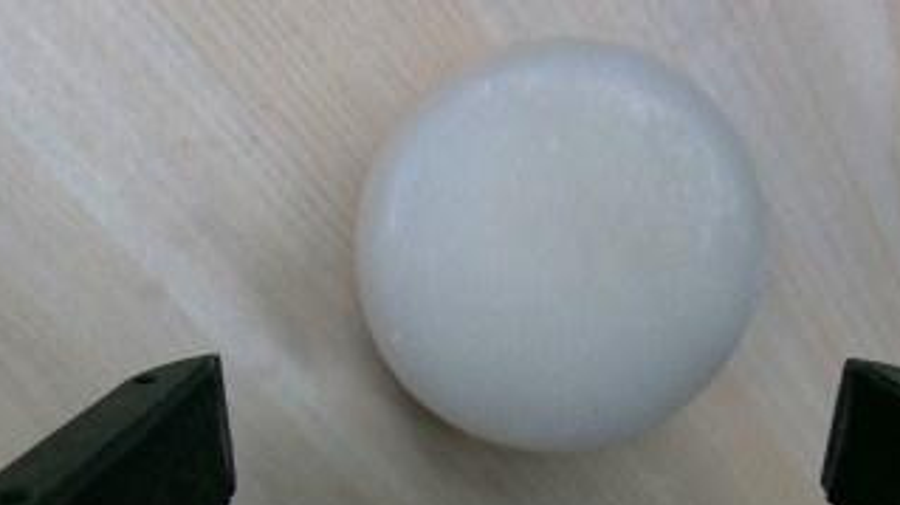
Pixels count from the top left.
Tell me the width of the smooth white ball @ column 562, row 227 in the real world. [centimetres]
Width-wise, the smooth white ball @ column 562, row 227 comes in at 6.4 cm.
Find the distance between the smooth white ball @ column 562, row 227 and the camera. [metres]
From the viewpoint of this photo, the smooth white ball @ column 562, row 227 is 0.092 m away.
